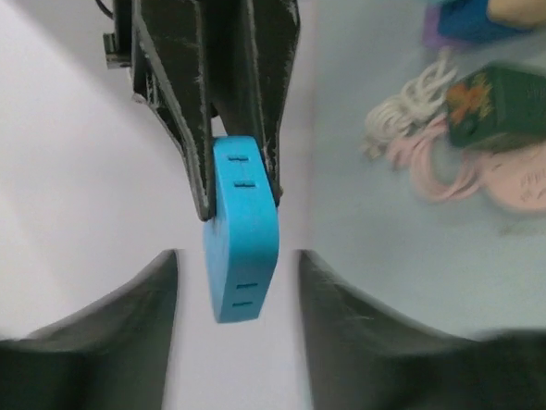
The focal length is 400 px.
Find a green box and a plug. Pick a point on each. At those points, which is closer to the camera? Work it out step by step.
Green box: at (499, 102), depth: about 29.2 cm
Plug: at (242, 236), depth: about 12.1 cm
Comparison: 12.1 < 29.2
Answer: plug
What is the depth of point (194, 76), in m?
0.141
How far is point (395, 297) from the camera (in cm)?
53.0
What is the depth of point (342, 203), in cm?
67.6
